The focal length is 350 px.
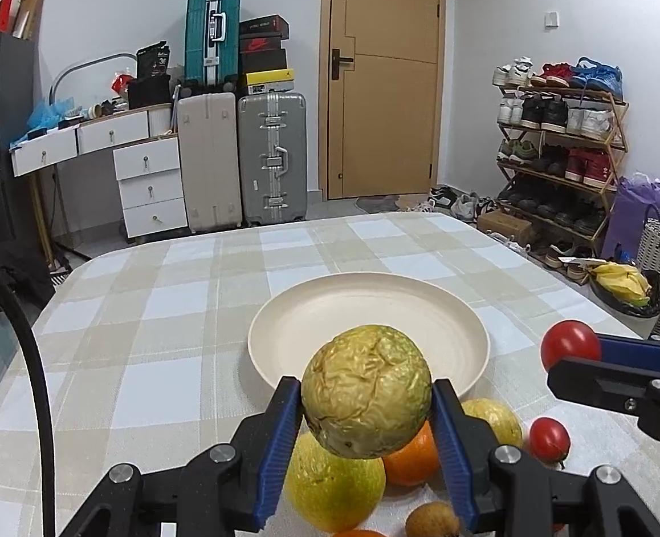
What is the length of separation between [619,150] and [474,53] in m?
1.500

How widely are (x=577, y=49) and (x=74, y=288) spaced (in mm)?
2455

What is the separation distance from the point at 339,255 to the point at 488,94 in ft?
8.006

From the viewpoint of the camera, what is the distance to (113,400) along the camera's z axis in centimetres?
27.1

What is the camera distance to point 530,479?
0.057m

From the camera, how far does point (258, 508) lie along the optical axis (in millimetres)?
61

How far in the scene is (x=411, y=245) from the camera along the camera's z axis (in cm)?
59.2

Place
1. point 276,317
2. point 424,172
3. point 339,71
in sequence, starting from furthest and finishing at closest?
point 424,172
point 339,71
point 276,317

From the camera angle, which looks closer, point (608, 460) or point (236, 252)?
point (608, 460)

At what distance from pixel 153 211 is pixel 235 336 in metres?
1.892

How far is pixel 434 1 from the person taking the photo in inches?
88.11

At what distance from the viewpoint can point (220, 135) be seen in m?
1.837

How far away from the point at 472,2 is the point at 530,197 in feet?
5.841

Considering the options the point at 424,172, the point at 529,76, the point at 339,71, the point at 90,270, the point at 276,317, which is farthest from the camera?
the point at 424,172

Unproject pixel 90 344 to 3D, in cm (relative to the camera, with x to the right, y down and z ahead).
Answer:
(-29.7, 8.5, 34.9)

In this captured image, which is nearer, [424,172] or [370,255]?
[370,255]

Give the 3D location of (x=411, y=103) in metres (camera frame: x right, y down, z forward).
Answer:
(0.640, -1.381, 2.633)

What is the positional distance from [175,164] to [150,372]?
1867 mm

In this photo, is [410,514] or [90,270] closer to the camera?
[410,514]

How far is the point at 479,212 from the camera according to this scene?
7.342 feet

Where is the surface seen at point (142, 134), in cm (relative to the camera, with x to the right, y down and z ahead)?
(-110.2, -78.8, 173.4)

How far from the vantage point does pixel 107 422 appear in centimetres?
24.7

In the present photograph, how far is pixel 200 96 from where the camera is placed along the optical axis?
67.22 inches
